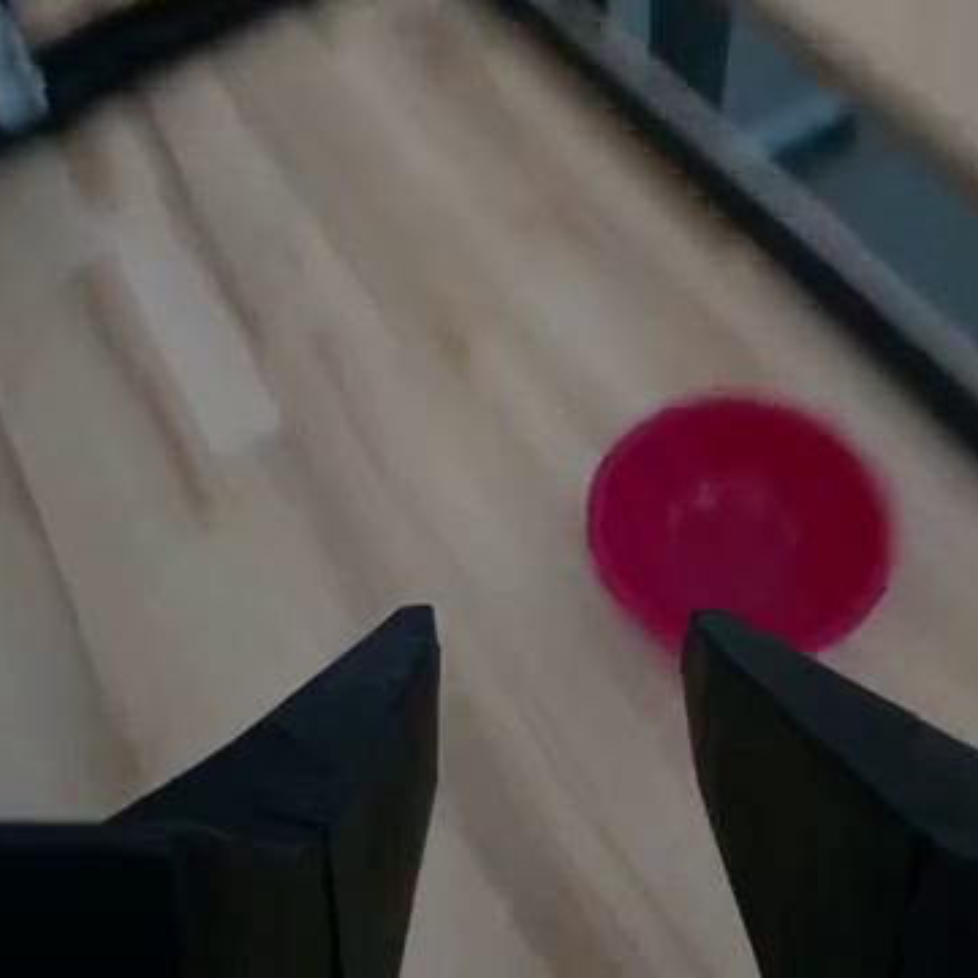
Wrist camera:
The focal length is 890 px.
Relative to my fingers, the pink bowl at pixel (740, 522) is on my right.
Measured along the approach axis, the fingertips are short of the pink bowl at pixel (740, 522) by 25.1 centimeters.
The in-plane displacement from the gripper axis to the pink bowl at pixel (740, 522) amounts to 10.2 centimeters to the right and 8.8 centimeters down.
